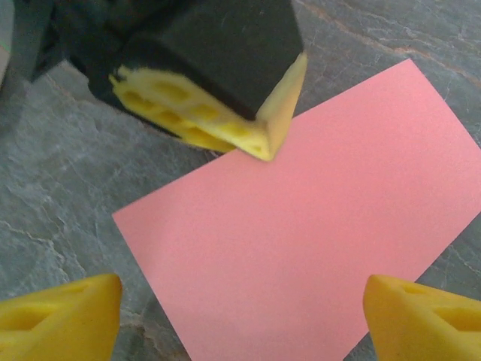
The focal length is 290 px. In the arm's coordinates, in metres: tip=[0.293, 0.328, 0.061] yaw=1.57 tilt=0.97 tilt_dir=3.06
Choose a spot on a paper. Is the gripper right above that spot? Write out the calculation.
Paper: at (258, 253)
Where the gripper would land: (236, 299)
Offset right in the picture ≈ 0.009 m
Offset up in the picture ≈ 0.018 m
Picture right, in the arm's axes = (cos(yaw), sin(yaw)) = (cos(1.57), sin(1.57)) = (0.001, 1.000)
Picture up, in the arm's axes = (-sin(yaw), cos(yaw)) = (-1.000, 0.001)
Move = offset right × picture right + offset up × picture up = 0.009 × (0.001, 1.000) + 0.018 × (-1.000, 0.001) = (-0.018, 0.009) m
Target = tip + move = (0.293, 0.328) + (-0.018, 0.009) = (0.275, 0.337) m
Length of the move = √((-0.018)² + 0.009²) = 0.02012 m
Lined up (within 0.02 m)? 0.02012 ≥ 0.02, so no
